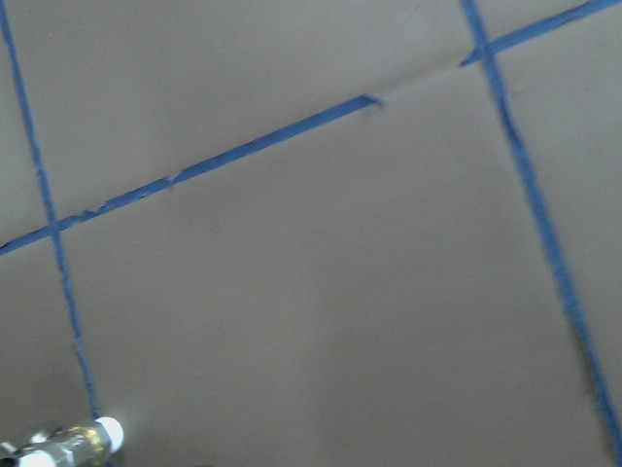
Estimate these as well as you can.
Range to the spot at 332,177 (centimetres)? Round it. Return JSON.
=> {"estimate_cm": 36}
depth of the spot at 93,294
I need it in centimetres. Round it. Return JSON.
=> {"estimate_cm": 41}
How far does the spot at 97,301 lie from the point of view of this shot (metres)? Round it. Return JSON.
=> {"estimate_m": 0.41}
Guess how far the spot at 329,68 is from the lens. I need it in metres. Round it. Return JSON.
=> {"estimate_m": 0.36}
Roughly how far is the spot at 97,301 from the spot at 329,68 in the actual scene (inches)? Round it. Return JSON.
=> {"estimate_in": 11}
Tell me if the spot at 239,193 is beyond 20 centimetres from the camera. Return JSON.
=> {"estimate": true}
